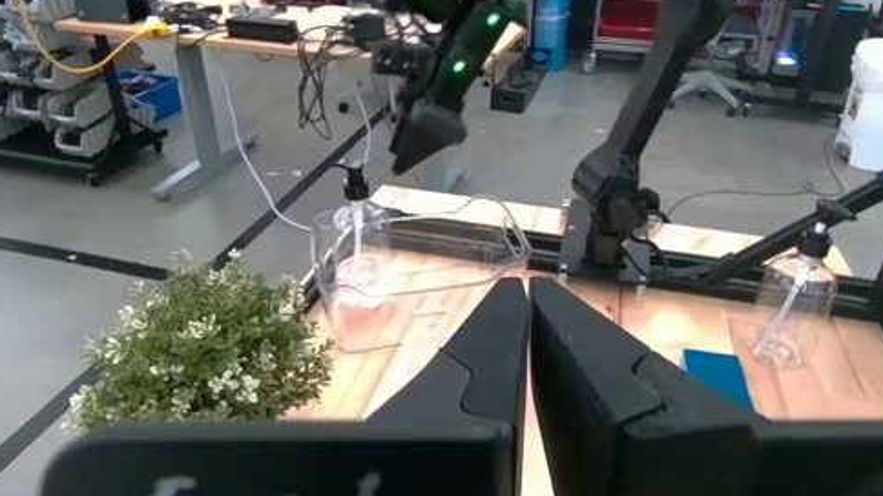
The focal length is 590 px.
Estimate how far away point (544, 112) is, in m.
3.74
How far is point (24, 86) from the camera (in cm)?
265.9
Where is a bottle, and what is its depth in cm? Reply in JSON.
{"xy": [796, 289], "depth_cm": 66.5}
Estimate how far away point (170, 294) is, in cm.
44.4
